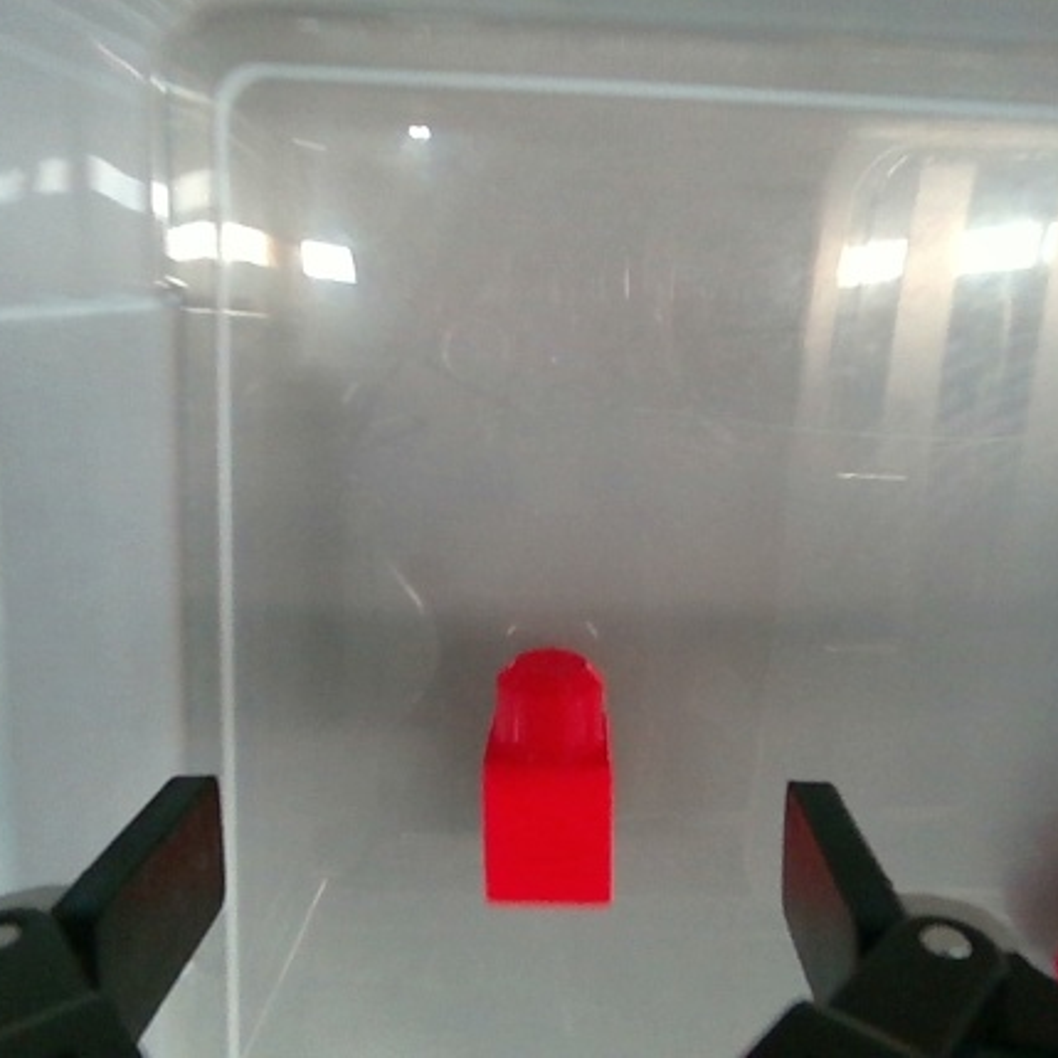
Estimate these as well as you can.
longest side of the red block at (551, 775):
2.4 inches
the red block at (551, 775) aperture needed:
1.2 inches
